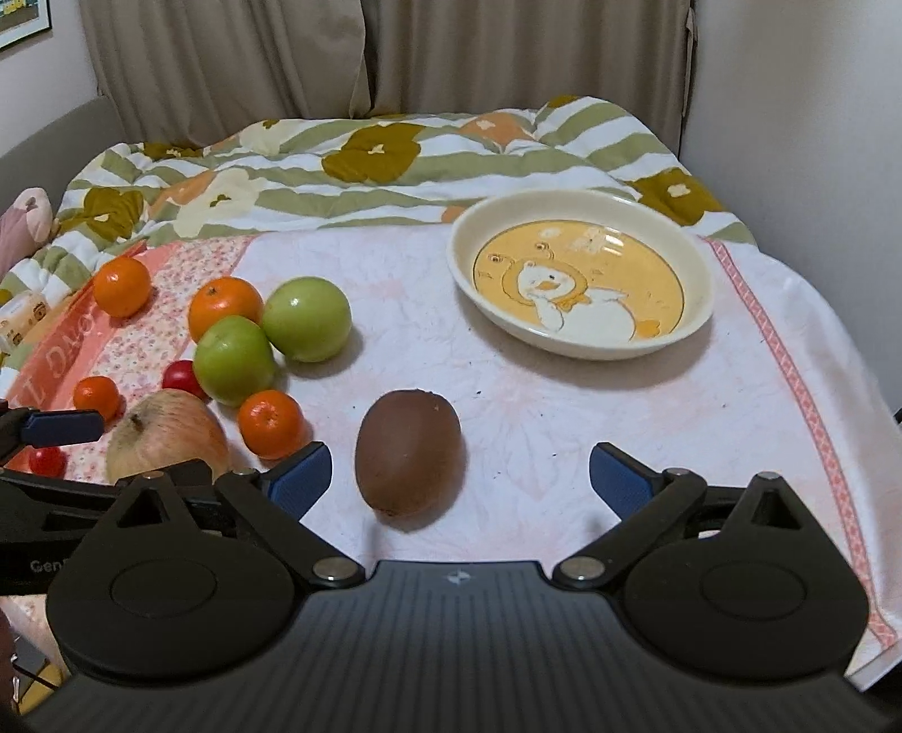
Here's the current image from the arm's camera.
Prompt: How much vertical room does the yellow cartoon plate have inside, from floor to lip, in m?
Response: 0.030 meters

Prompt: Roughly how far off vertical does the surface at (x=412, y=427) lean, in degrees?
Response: 84 deg

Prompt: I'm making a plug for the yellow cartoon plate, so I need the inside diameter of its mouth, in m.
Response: 0.191 meters

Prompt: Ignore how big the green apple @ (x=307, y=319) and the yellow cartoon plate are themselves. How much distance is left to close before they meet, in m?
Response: 0.069 meters

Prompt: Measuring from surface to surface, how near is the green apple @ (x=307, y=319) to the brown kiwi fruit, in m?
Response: 0.059 meters

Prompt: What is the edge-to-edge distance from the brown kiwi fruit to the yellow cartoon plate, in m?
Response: 0.059 meters

